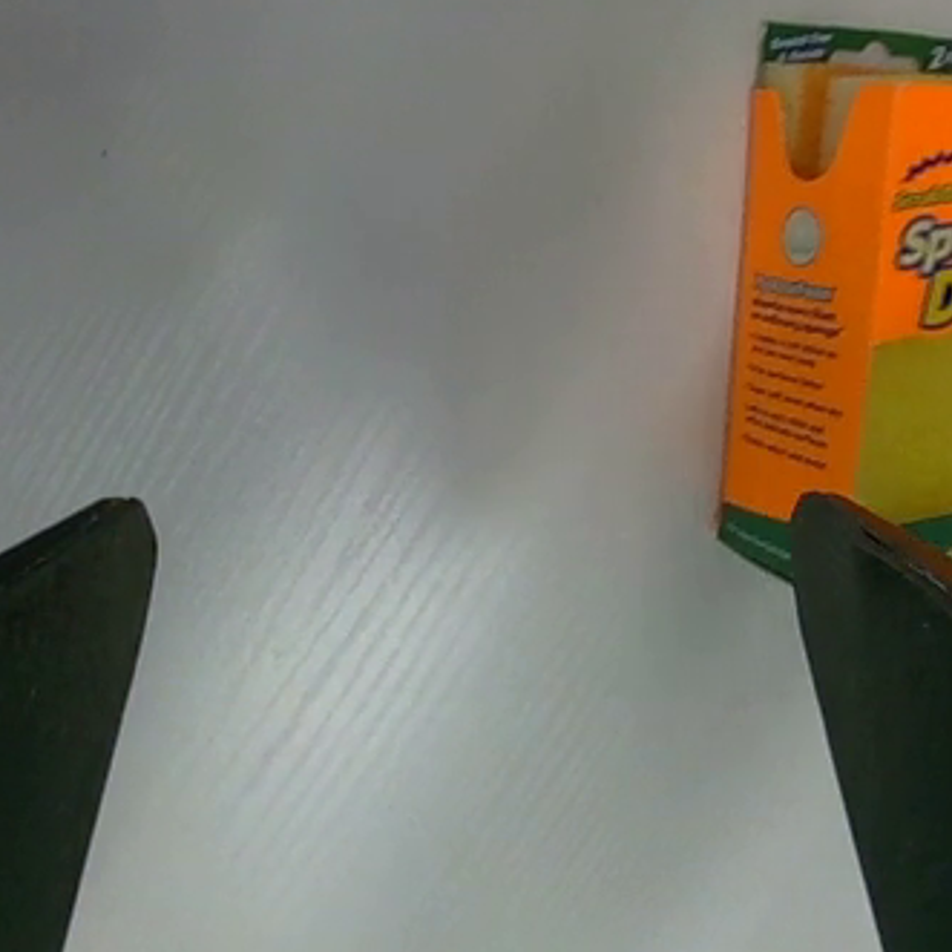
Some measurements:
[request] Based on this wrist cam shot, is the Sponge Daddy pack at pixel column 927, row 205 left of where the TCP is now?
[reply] No.
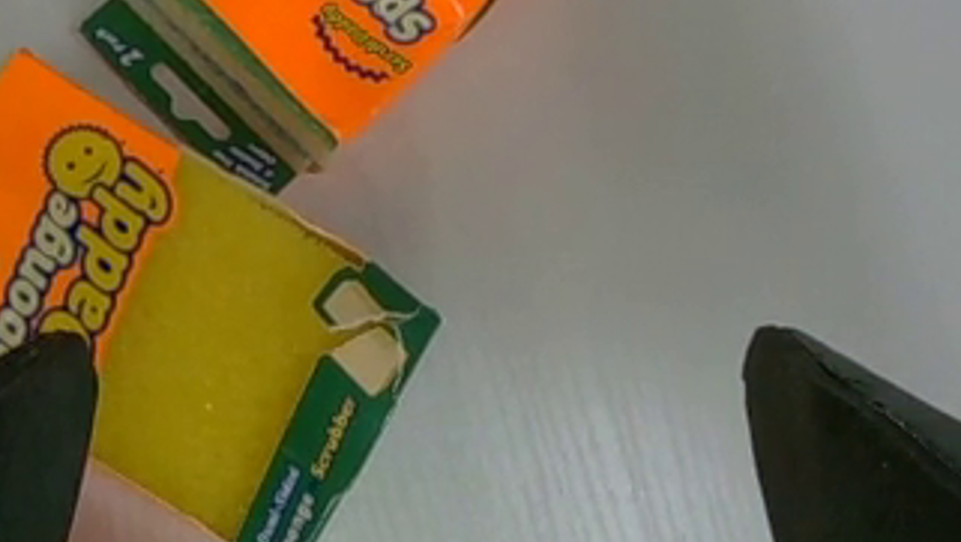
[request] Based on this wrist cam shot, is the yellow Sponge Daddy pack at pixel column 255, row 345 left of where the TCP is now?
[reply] Yes.
